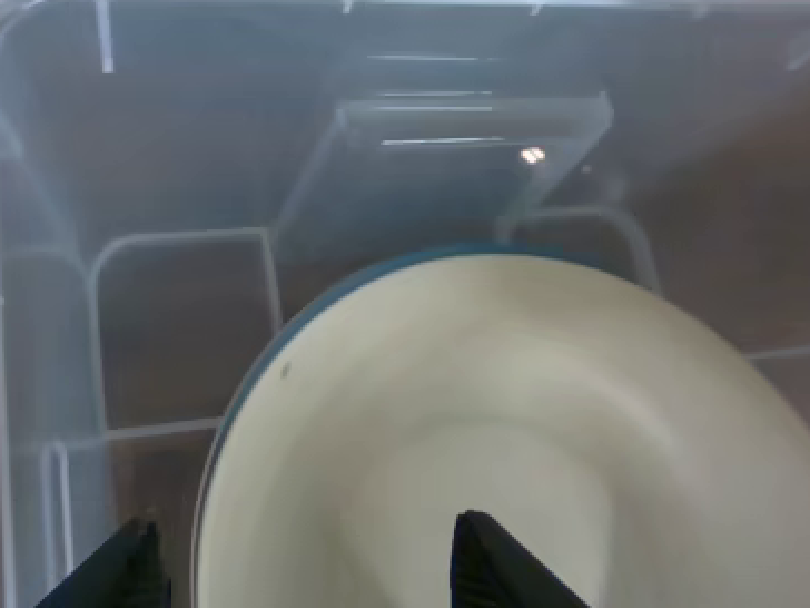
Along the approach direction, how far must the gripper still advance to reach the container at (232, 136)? ~0.147 meters
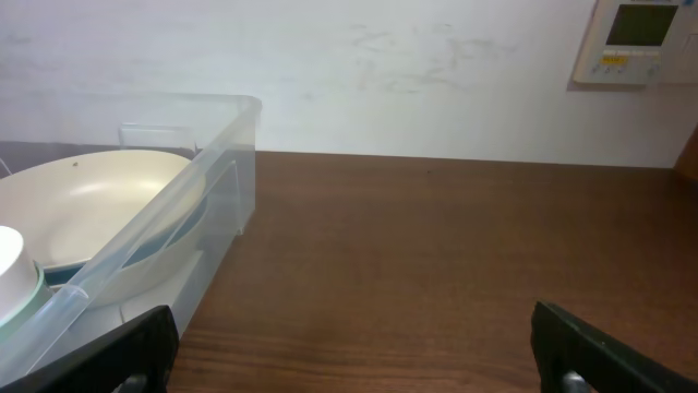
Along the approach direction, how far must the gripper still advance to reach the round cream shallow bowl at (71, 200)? ~0.269 meters
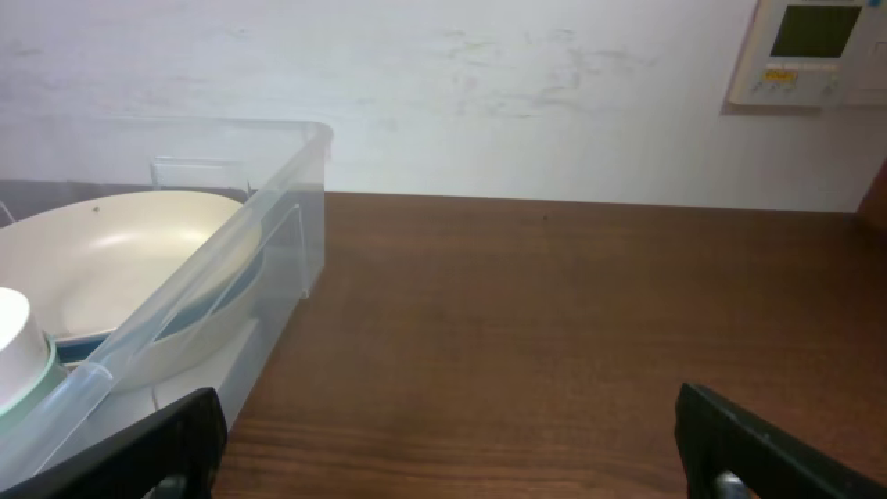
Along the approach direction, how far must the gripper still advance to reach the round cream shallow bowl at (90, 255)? ~0.268 meters
